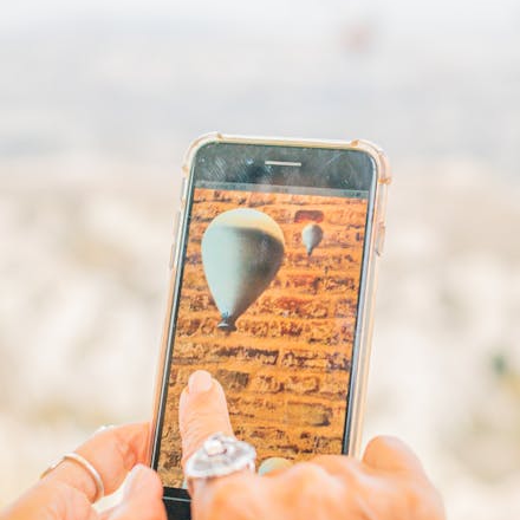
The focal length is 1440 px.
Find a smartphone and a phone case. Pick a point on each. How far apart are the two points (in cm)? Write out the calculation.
Smartphone: at (272, 296), depth ≈ 48.7 cm
Phone case: at (365, 279), depth ≈ 48.5 cm
Gap in the image plane ≈ 3.2 cm
Depth gap = 48.7 − 48.5 = 0.2 cm
Distance = √(gap in the image plane² + depth gap²) = √(3.2² + 0.2²) = 3.2 cm
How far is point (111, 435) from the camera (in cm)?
49.2
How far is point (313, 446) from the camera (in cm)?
47.6
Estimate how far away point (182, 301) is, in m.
0.496
